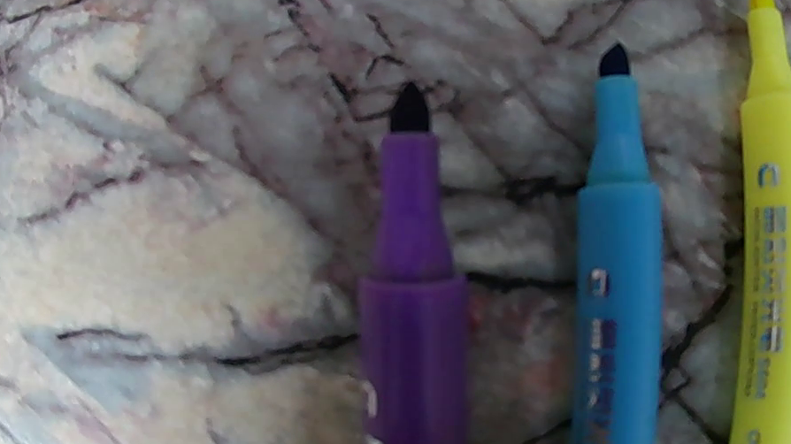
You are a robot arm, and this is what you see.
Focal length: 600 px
Input: Which direction in the picture, left or right, would the yellow pen at (779, 227) travel if it were pushed directly toward the gripper? Answer in JSON.
Output: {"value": "left"}
Input: If the wrist camera were aimed at the purple pen at (414, 297), which way should it pan to aim at the yellow pen at (779, 227), right or left? Answer in JSON.
Output: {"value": "right"}
